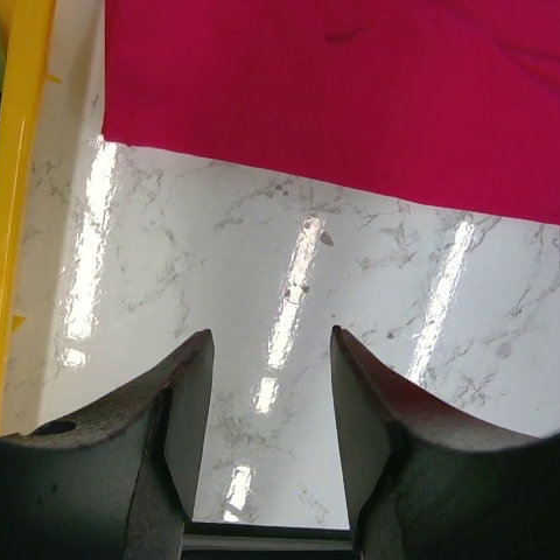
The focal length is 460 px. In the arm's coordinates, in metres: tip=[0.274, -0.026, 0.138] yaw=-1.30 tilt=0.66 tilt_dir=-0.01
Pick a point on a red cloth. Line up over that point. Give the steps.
Red cloth: at (484, 105)
Where the gripper would land: (227, 260)
Gap right in the picture ≈ 0.159 m
Gap up in the picture ≈ 0.089 m
Picture right, in the arm's axes = (cos(yaw), sin(yaw)) = (cos(-1.30), sin(-1.30)) = (0.267, -0.964)
Picture up, in the arm's axes = (-sin(yaw), cos(yaw)) = (0.964, 0.267)
Move = gap right × picture right + gap up × picture up = 0.159 × (0.267, -0.964) + 0.089 × (0.964, 0.267) = (0.128, -0.130) m
New position = tip + move = (0.274, -0.026) + (0.128, -0.130) = (0.402, -0.156) m
Length of the move = √(0.128² + (-0.130)²) = 0.182 m
Already lined up (within 0.02 m)? 0.182 ≥ 0.02, so no
